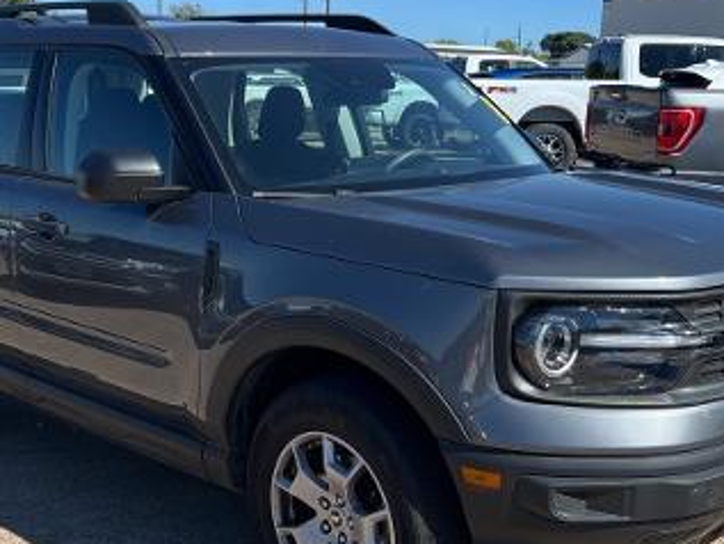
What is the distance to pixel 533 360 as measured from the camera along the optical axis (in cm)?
286

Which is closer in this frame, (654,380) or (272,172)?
(654,380)

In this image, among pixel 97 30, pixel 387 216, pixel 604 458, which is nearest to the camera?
pixel 604 458

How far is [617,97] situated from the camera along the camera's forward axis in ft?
35.3

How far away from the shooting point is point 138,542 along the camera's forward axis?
13.7 feet

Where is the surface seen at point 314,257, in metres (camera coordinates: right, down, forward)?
(-0.14, -0.04, 3.27)

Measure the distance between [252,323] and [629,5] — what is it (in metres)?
37.5

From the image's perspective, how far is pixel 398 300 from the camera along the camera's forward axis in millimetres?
3027

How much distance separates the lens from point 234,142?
3.75 metres

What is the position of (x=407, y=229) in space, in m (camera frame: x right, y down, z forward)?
(0.12, -0.11, 3.15)

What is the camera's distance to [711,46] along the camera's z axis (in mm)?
16215

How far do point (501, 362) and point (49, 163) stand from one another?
2.20 metres

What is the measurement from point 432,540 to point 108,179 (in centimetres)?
146

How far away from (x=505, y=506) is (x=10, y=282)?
2402 millimetres

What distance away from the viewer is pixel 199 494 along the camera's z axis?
15.3ft

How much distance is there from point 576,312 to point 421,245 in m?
0.45

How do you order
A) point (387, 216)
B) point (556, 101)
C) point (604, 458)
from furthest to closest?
point (556, 101), point (387, 216), point (604, 458)

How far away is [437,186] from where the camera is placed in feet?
12.8

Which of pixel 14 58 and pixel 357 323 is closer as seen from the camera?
pixel 357 323

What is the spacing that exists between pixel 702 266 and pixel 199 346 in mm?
1525

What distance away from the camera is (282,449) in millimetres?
3381

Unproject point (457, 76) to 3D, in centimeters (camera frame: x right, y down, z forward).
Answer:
(40, -81, 486)

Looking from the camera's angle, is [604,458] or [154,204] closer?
[604,458]
